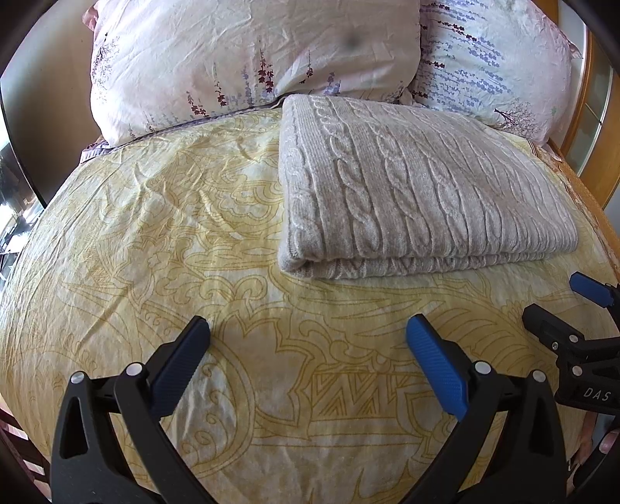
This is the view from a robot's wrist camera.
1. From the surface at column 134, row 350, how far is the surface at column 177, row 144? In m, please.
0.238 m
2. Guess how far the surface at column 259, row 154 is from the lens. In m, please.
0.206 m
3. Say how far the surface at column 428, row 352 is from the surface at column 210, row 411. In m, please.
0.098 m
4. What is the distance between the camera and the surface at column 177, row 144? In m, please.
0.234 m
5. Find the depth of the surface at column 210, row 411. In m, please.
0.083 m
6. What is the distance between the surface at column 325, row 282 and the surface at column 410, row 382, measured point to point? In m, please.
0.068 m
